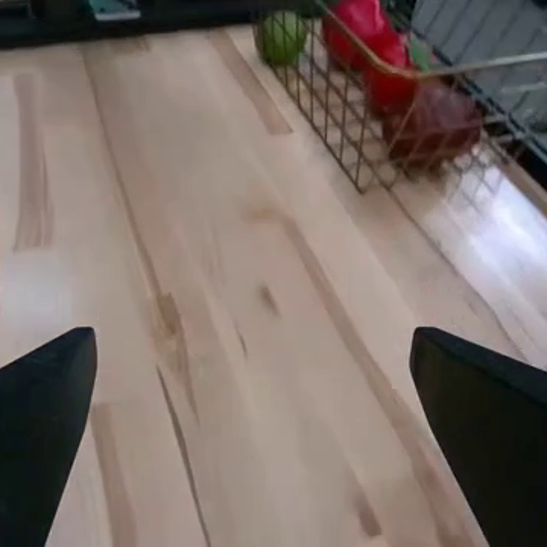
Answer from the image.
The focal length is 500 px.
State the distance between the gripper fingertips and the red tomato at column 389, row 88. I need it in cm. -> 40 centimetres
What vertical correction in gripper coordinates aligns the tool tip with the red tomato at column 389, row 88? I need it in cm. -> 5 centimetres up
